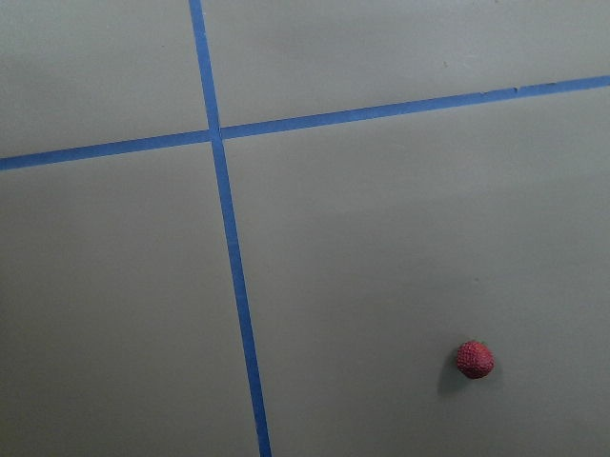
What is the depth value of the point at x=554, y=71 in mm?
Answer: 389 millimetres
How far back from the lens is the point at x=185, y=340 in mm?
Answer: 375 millimetres
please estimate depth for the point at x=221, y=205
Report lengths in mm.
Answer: 374 millimetres
